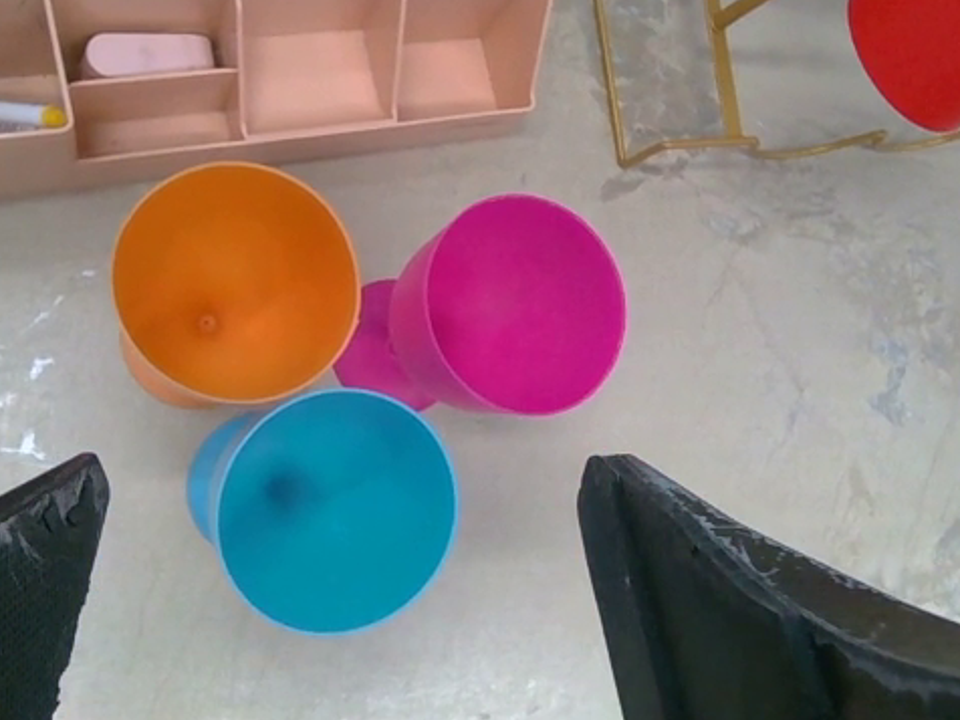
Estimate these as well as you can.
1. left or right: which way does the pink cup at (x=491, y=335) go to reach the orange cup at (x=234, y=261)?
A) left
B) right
A)
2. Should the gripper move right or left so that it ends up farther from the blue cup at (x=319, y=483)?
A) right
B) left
A)
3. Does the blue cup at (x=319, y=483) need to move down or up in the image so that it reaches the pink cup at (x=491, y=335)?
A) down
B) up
B)
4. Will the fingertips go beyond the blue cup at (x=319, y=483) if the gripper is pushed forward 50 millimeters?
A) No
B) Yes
A)
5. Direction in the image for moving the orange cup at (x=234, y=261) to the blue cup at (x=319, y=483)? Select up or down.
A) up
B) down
B)
